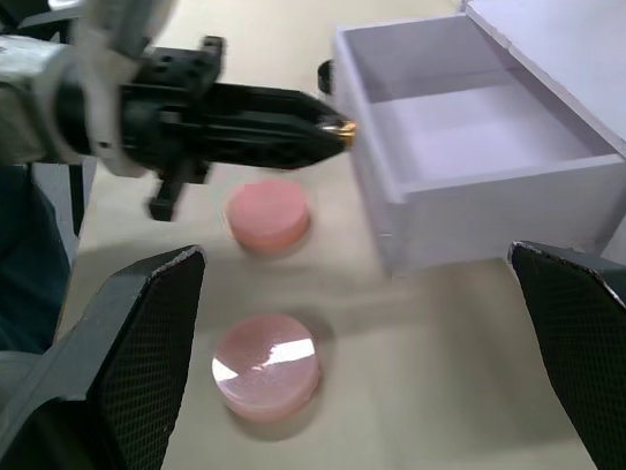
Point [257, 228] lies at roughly 291 millimetres from the camera.
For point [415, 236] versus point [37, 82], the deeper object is point [37, 82].
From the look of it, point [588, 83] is 184 millimetres from the camera.
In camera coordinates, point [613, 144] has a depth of 161 millimetres.
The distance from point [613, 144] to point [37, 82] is 244 millimetres.
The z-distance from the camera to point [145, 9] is 168 millimetres.
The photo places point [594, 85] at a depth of 182 millimetres.
